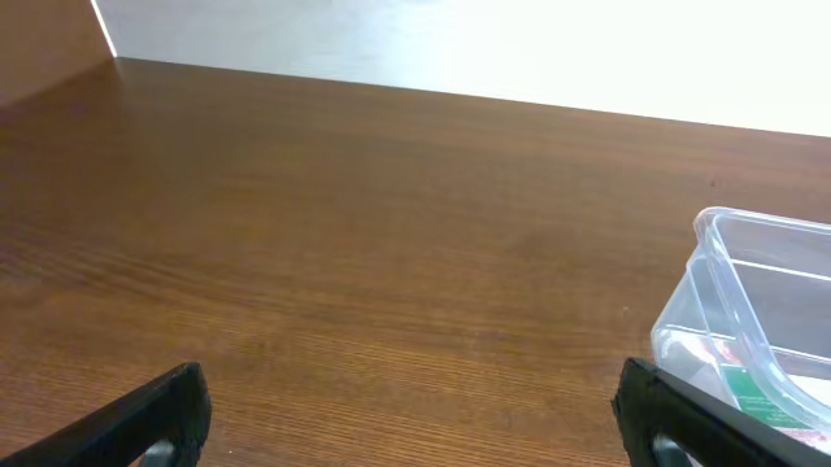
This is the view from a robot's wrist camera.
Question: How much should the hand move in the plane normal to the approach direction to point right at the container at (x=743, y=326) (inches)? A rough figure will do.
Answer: It's 6 in right and 2 in down in the gripper's frame.

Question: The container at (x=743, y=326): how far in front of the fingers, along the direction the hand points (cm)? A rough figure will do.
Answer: Still 8 cm.

